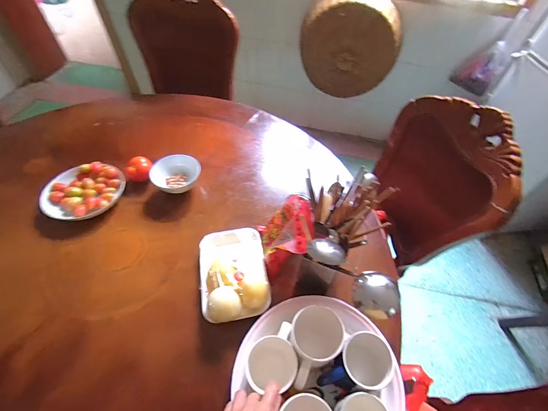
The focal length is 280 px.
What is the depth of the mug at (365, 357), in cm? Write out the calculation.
Endpoints: (368, 331), (368, 390)
Real size ≈ 10.2 cm
Size in pixels = 390 - 331 = 59 px
Distance from the camera = focal length × real size / size in pixels = 280 × 10.2 / 59 = 48.4 cm
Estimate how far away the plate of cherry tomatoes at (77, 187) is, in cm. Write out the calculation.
Endpoints: (38, 207), (125, 178)
Real size ≈ 22.2 cm
Size in pixels = √((125 - 38)² + (207 - 178)²) = 92 px
Distance from the camera = focal length × real size / size in pixels = 280 × 22.2 / 92 = 67.6 cm
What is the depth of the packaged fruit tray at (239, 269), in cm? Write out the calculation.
Endpoints: (234, 229), (234, 321)
Real size ≈ 19.1 cm
Size in pixels = 321 - 229 = 92 px
Distance from the camera = focal length × real size / size in pixels = 280 × 19.1 / 92 = 58.1 cm
